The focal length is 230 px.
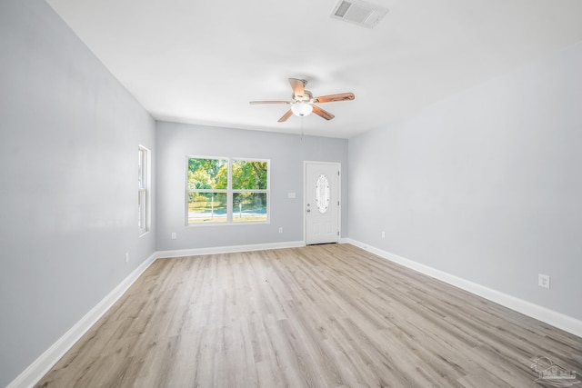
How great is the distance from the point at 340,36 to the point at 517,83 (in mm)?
2168

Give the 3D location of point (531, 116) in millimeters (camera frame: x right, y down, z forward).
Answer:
(2583, -830, 2428)

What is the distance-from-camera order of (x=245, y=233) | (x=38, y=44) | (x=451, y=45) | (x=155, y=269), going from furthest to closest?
(x=245, y=233)
(x=155, y=269)
(x=451, y=45)
(x=38, y=44)

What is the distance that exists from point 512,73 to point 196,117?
4600 millimetres

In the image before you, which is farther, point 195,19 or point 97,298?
point 97,298

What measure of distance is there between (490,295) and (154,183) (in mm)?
5512

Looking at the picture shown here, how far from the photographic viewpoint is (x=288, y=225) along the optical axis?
536 cm

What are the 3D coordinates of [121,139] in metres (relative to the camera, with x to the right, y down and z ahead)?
(-2.19, -0.70, 2.92)

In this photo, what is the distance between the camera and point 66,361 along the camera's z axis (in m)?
1.74

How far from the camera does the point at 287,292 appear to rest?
2959 mm

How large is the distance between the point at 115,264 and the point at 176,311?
101 centimetres

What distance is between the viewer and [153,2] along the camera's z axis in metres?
1.65

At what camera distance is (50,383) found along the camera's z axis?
60.2 inches

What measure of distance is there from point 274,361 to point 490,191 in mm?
3112

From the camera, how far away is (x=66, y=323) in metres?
1.87

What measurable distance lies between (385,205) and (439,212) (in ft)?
3.97

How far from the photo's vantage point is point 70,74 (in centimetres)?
194

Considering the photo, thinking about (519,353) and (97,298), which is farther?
(97,298)

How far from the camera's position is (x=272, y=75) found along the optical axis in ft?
8.79

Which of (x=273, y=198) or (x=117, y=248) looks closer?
(x=117, y=248)

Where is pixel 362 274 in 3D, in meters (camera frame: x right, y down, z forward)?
(1.13, 1.28, 3.58)

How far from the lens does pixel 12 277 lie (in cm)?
138

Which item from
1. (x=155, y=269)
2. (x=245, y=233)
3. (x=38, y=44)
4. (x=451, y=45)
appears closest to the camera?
(x=38, y=44)
